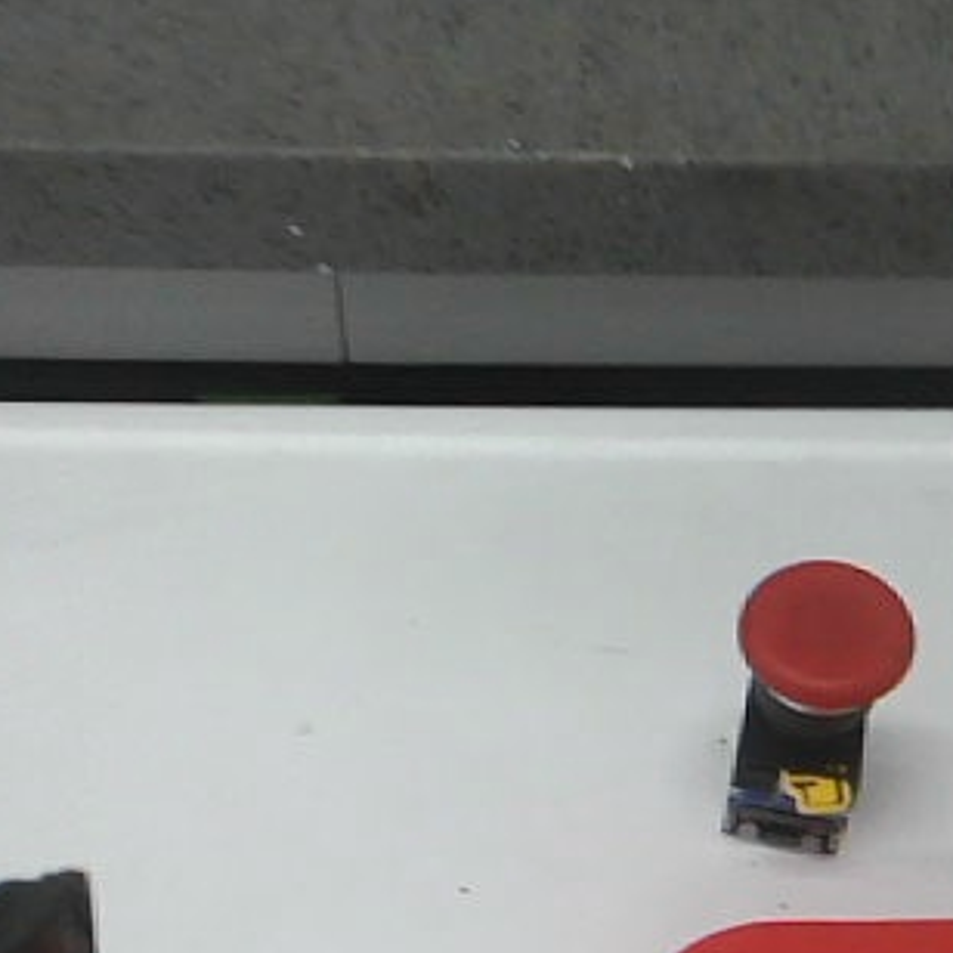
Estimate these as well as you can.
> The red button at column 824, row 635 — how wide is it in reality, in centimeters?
3.7 cm
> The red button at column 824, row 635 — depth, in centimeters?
33.1 cm
